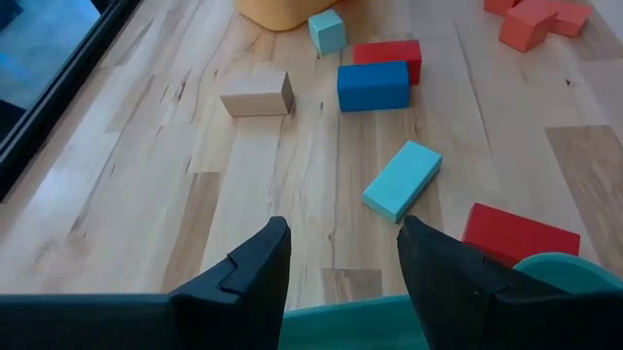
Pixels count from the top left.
Q: If the arm was aimed at the red block at pixel (509, 236) but stopped at the teal block at pixel (327, 30), on which side of its target did it miss, right or left?
(A) left
(B) right
A: A
Q: Suppose the plain wooden block at pixel (258, 95) is centered in the frame; which way should the camera turn to center the red block at pixel (509, 236) instead, right or left?
(A) right
(B) left
A: A
Q: If the picture were gradually cropped from its left side, which of the blue block at pixel (394, 189) or the plain wooden block at pixel (258, 95) would survive longer?
(A) the plain wooden block
(B) the blue block
A: B
Q: Which direction in the camera image, left or right, would you advise sending the gripper so it ends up nearer the blue block at pixel (394, 189)?
(A) left
(B) right
A: B
